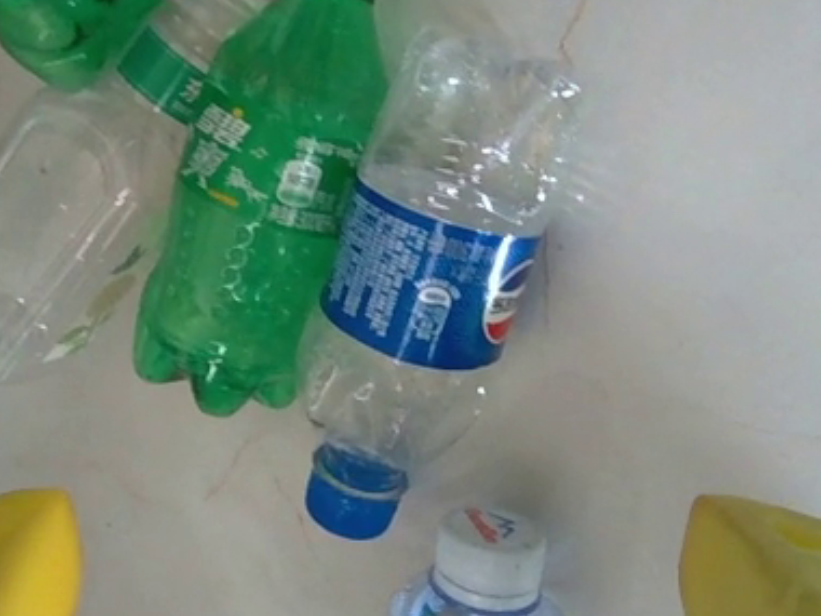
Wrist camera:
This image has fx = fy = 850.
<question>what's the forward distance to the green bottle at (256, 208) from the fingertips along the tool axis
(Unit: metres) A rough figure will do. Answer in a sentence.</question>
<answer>The forward distance from the fingertips along the gripper's axis to the green bottle at (256, 208) is 0.15 metres.</answer>
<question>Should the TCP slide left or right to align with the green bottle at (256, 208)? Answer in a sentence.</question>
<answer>To grasp the green bottle at (256, 208), the jaws have to slide left.</answer>
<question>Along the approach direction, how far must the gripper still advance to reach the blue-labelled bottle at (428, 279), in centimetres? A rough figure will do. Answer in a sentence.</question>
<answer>The blue-labelled bottle at (428, 279) lies ahead of the gripper tips, along the gripper axis, by 13 centimetres.</answer>
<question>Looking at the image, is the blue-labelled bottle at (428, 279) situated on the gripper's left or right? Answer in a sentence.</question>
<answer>In the photo, the blue-labelled bottle at (428, 279) is found to the right of the gripper.</answer>
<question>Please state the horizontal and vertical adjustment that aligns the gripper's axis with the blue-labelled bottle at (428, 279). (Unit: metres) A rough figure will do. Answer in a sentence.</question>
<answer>To line the gripper up with the blue-labelled bottle at (428, 279) in its own frame, it should move 0.01 metres right and 0.04 metres down.</answer>
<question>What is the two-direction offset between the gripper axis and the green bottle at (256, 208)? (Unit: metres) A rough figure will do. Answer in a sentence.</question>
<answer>To center the green bottle at (256, 208) on the tool axis, the gripper moves 0.04 metres left and 0.03 metres down.</answer>
